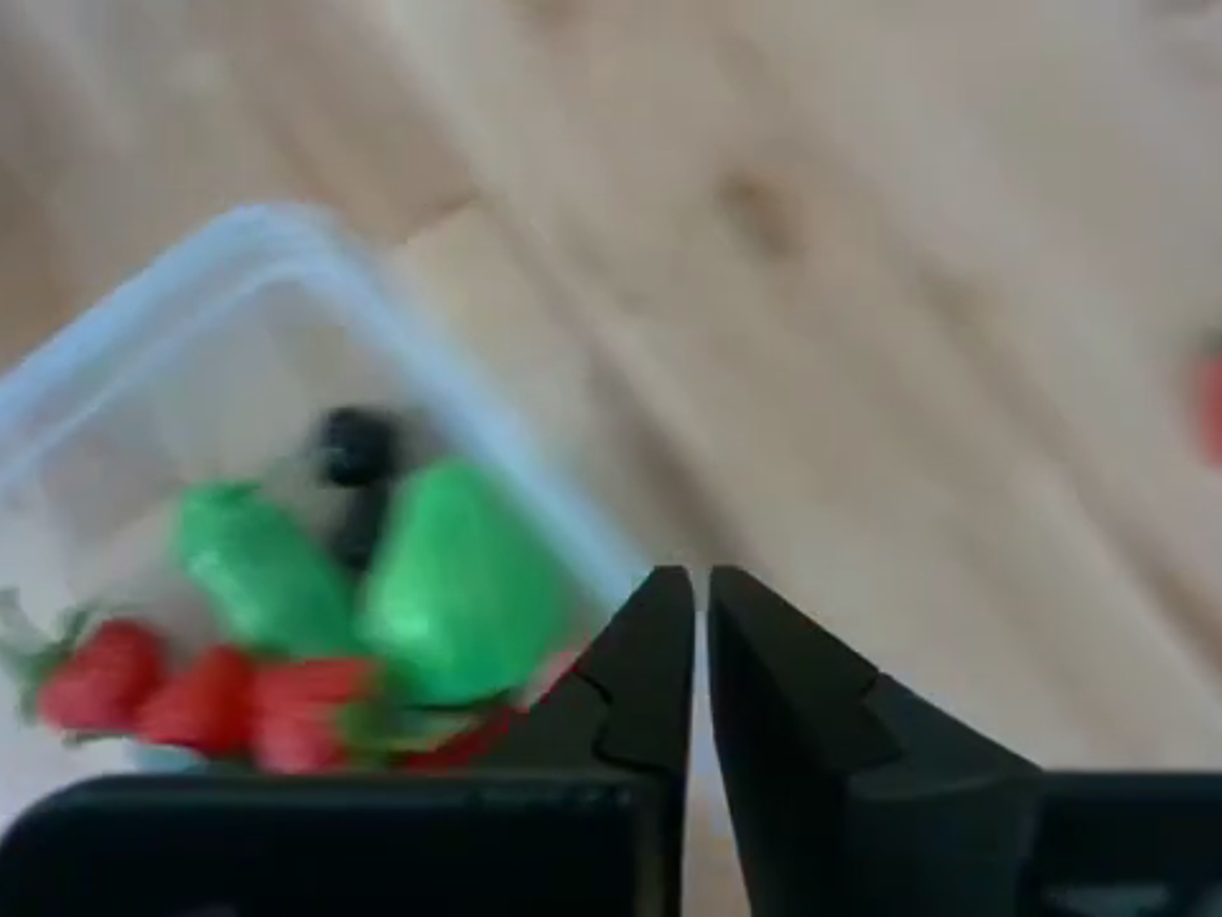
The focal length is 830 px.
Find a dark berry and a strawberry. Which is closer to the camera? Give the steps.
Dark berry: at (357, 444), depth ~ 23.4 cm
Strawberry: at (199, 711), depth ~ 20.8 cm
Comparison: 20.8 < 23.4
Answer: strawberry
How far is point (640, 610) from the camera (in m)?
0.090
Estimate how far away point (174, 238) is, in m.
0.266
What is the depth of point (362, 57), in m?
0.277
